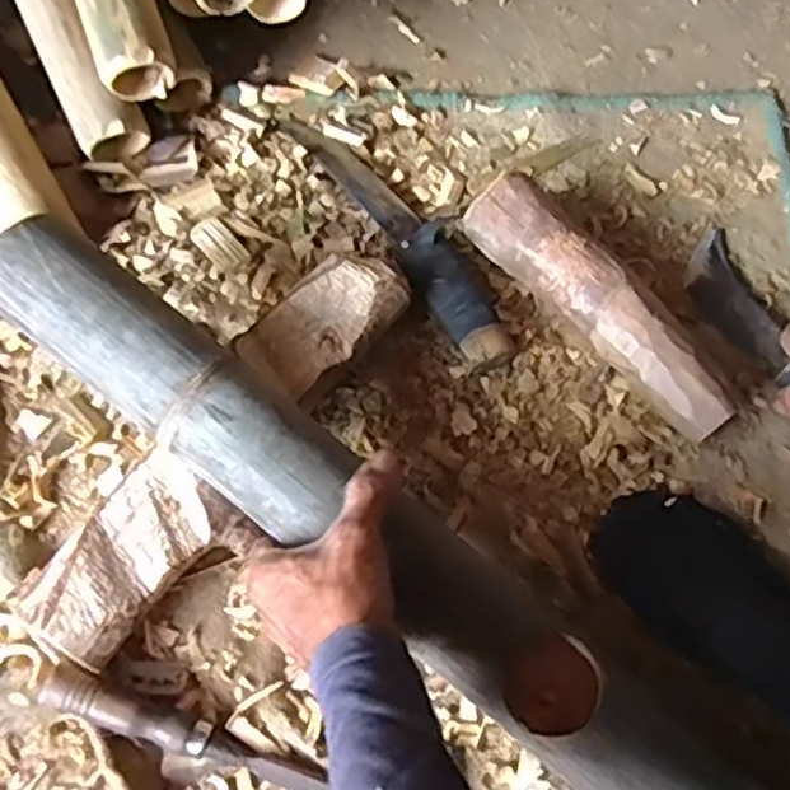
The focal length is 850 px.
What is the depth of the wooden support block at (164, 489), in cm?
59.8
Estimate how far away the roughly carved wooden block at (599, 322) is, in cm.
65.2
